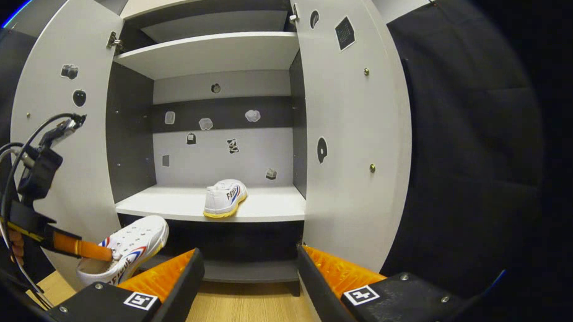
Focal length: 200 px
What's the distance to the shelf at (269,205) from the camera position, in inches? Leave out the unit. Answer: 17.9
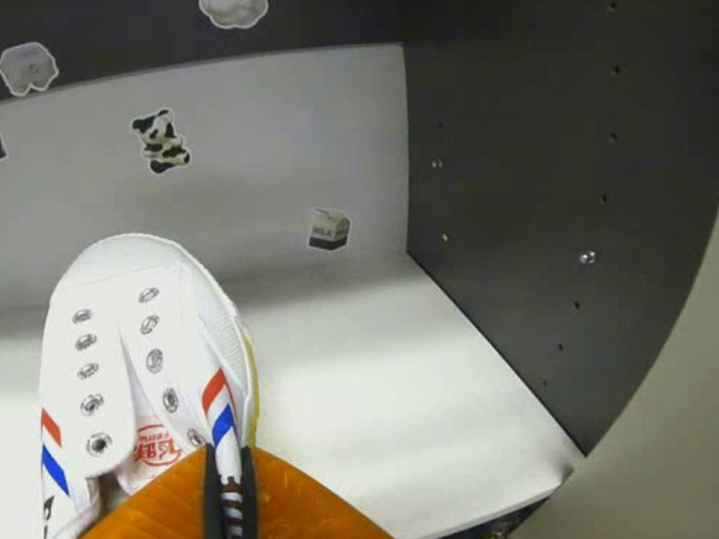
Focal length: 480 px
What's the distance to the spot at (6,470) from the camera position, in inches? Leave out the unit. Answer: 7.7
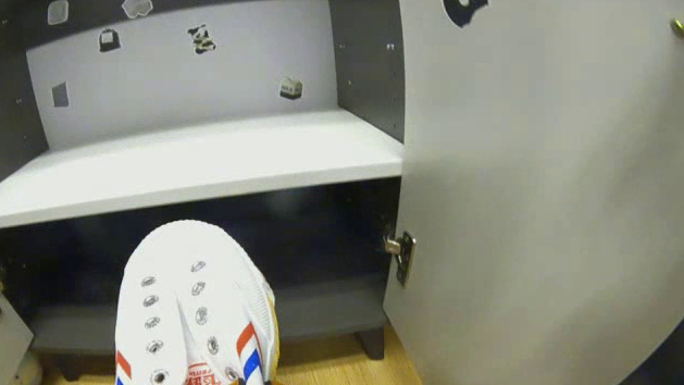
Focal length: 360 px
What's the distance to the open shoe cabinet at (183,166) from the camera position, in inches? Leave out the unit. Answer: 11.6
